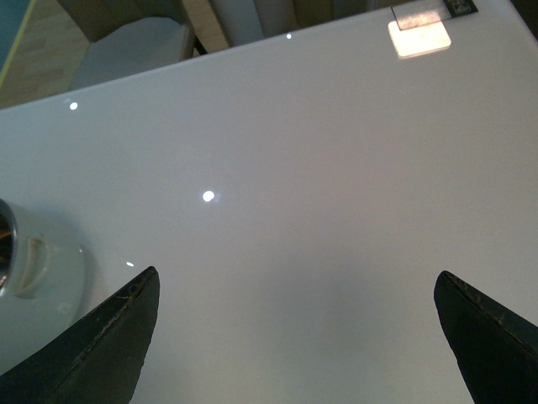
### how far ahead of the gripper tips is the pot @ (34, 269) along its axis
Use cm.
24.1

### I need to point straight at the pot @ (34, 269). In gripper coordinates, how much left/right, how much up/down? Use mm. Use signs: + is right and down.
-302, 206

